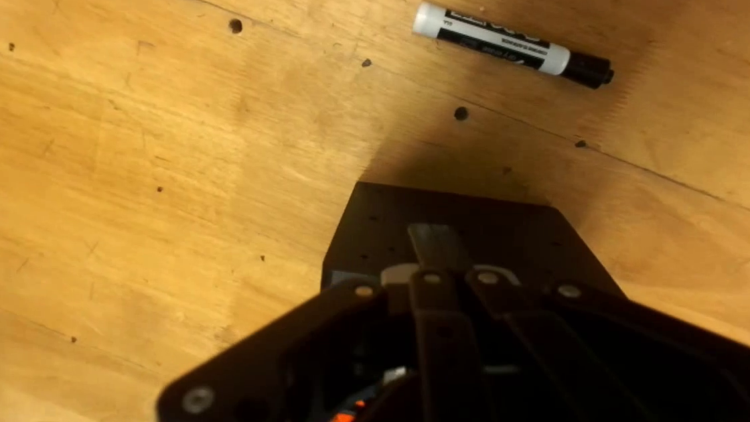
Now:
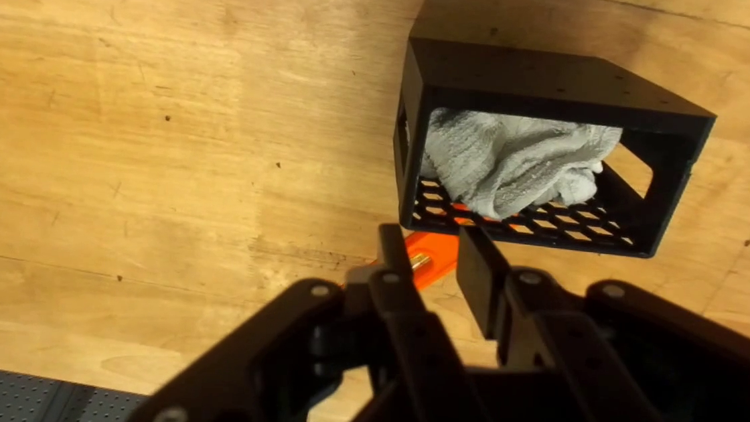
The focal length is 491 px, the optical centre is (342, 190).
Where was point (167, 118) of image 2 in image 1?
[159, 189]
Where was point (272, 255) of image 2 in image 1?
hidden
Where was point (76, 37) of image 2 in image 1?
[87, 95]
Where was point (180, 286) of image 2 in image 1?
[135, 361]
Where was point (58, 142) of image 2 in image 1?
[44, 190]
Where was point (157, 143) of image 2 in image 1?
[144, 211]
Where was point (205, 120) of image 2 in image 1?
[197, 199]
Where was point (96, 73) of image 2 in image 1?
[98, 132]
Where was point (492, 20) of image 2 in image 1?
[507, 159]
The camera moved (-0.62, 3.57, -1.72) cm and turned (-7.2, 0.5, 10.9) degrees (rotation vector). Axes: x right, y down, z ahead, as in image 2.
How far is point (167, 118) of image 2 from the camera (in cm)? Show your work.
In image 1: (159, 189)
Lens distortion: small
Without the rotation = (159, 189) rotated by (7.2, -0.5, -10.9) degrees = (151, 163)
Shift in y = 163 - 118 = 45 px
Pixels from centre = 163 - 190 = -27 px
Depth = (focal length * move down - pixels from centre * move ahead) / shift = (491 * 3.57 - (-27) * (-1.72)) / 45 = (1752.87 - 46.44) / 45 = 1706.43 / 45 = 37.9 cm
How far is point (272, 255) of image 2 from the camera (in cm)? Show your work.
In image 1: hidden, so can't triangulate
Depth by eye ~ 43.5 cm
